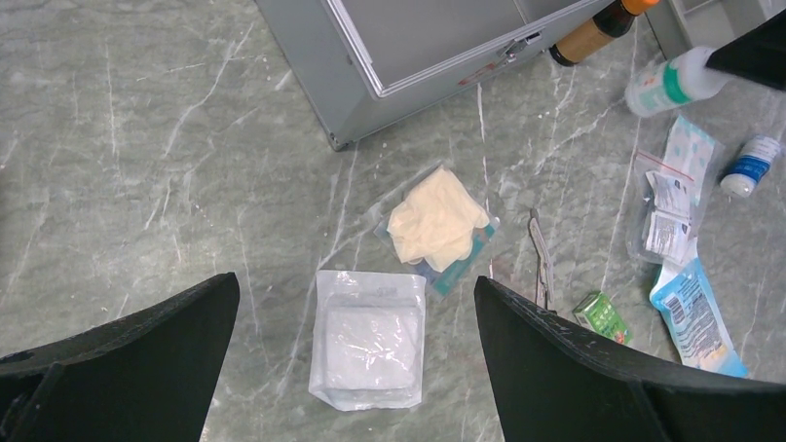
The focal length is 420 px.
the blue packet near (681, 296) distance (gripper tips) (inches):
17.5
the small green box near (595, 312) distance (gripper tips) (inches):
13.4
the white bottle near (675, 83) distance (gripper tips) (inches):
15.3
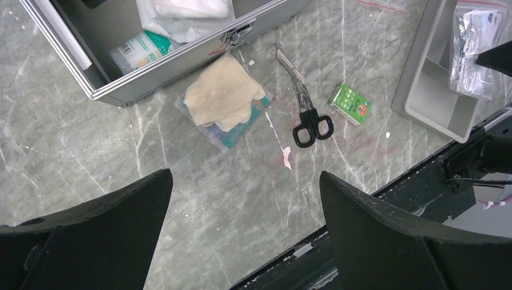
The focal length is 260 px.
the white bottle near (148, 46) distance (gripper tips) (inches):
7.1
the small green box near (351, 105) distance (gripper tips) (inches):
10.4
the shallow grey divided tray near (427, 103) distance (gripper tips) (inches):
16.3
